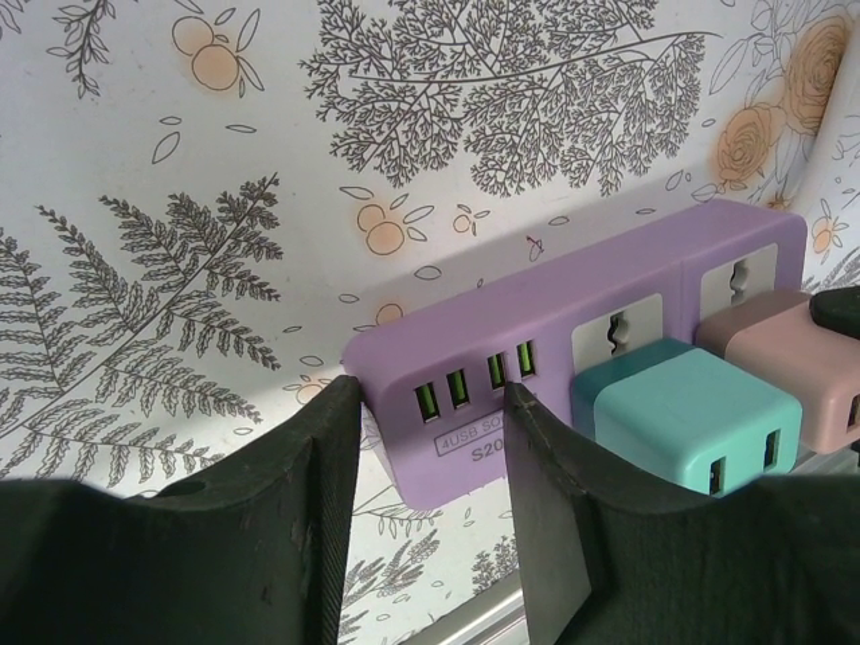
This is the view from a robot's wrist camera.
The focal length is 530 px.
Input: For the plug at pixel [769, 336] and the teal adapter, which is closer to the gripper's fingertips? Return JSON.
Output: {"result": "teal adapter"}
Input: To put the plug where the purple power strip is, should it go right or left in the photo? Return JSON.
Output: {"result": "left"}
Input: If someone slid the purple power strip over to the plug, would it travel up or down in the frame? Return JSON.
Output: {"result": "up"}
